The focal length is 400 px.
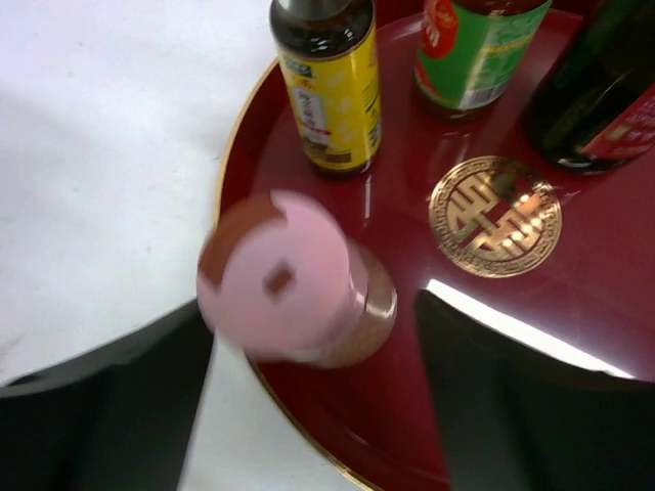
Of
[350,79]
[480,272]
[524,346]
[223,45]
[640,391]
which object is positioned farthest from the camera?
[223,45]

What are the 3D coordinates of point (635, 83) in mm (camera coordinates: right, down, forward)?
(119, -65, 155)

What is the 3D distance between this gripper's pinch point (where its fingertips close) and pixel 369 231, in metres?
0.088

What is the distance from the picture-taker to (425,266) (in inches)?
8.65

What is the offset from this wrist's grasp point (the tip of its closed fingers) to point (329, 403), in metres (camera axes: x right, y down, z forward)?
(0.005, 0.060, 0.057)

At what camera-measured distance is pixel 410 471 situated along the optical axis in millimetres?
194

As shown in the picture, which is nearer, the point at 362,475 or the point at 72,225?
the point at 362,475

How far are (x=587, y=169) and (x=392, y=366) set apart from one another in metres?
0.146

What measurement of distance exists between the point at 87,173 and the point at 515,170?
26.3cm

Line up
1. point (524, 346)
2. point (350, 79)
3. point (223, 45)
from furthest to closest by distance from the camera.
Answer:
1. point (223, 45)
2. point (350, 79)
3. point (524, 346)

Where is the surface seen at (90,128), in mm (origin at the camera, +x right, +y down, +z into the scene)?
(-159, -80, 265)

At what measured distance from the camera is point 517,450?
0.068 m

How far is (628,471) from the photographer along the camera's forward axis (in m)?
0.048

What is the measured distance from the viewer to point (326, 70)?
0.145 meters

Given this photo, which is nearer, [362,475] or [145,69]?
[362,475]

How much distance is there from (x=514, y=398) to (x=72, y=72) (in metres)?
0.331

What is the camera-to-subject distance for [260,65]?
0.864ft

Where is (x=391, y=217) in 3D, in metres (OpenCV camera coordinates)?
(0.035, -0.018, 0.228)

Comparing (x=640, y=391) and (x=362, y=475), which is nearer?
(x=640, y=391)

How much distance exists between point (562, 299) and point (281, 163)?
172 mm

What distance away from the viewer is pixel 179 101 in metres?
0.263

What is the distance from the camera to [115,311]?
0.235 meters

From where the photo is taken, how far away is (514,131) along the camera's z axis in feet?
0.761

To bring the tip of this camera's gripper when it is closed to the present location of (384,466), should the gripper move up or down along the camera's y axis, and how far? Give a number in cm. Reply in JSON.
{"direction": "down", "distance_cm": 8.5}

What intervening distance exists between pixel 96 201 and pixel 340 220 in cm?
15.6

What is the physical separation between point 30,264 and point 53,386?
0.227 m

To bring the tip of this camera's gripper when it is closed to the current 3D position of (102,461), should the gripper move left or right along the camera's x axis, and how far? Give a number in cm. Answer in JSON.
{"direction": "left", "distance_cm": 3.7}
